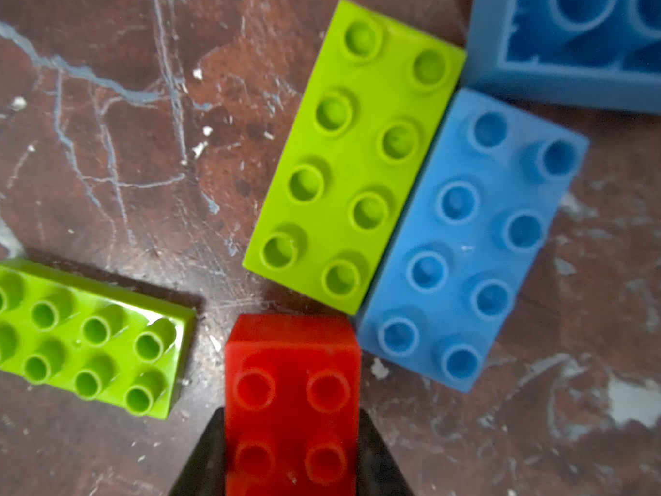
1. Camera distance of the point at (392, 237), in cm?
8.5 centimetres
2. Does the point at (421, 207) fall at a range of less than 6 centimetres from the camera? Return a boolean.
False
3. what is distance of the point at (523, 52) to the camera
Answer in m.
0.083 metres
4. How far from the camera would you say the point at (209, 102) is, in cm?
9.2 centimetres
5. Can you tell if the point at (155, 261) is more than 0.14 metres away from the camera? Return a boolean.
False
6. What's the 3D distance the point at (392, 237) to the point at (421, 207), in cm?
0.9 centimetres
